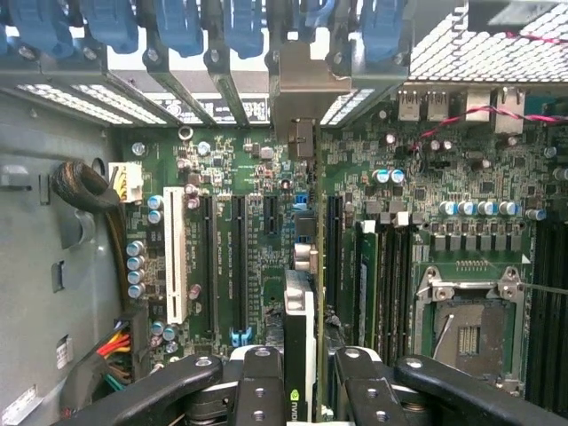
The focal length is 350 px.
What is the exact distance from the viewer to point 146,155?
0.224 meters

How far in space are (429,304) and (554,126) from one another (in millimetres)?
145

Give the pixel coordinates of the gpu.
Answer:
[299, 319]

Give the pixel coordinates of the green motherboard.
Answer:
(426, 177)

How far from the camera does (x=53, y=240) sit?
0.167 m

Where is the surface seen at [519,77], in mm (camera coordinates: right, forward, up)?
(126, 184, 74)

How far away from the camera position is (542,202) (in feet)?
0.767

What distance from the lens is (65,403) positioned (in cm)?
16.7

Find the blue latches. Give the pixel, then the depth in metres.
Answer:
(178,27), 0.101 metres

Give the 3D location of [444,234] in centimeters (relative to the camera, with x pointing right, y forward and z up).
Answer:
(10.7, 23.2, -1.2)

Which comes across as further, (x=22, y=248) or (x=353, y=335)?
(x=353, y=335)

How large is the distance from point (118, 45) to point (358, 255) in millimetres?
176

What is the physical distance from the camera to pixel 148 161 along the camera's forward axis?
224 mm

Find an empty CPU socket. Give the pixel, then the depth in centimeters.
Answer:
(465,327), 23.9 centimeters

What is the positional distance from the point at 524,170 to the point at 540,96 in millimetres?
47

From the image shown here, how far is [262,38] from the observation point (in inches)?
4.24

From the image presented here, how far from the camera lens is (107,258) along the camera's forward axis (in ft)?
0.715

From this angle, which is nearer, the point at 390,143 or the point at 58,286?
the point at 58,286

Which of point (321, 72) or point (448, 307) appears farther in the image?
point (448, 307)

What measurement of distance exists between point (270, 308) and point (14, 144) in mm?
165

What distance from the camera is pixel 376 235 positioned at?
20.1 centimetres
